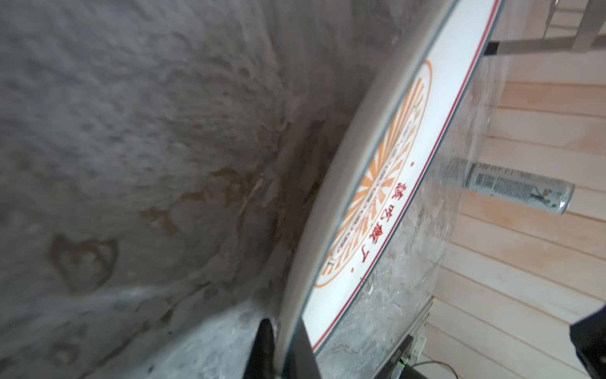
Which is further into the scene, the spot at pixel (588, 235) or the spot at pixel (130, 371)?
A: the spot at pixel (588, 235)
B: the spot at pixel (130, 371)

A

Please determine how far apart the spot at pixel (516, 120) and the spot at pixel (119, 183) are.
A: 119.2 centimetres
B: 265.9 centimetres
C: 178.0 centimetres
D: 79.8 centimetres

D

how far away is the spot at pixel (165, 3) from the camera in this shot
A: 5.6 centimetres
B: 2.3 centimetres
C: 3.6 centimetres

A

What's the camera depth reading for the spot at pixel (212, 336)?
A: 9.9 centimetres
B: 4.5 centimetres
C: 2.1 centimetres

A

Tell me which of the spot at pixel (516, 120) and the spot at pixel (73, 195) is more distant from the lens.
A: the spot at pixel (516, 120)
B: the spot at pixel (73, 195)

A

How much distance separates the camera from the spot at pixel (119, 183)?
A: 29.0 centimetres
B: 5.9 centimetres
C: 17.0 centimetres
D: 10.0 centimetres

B

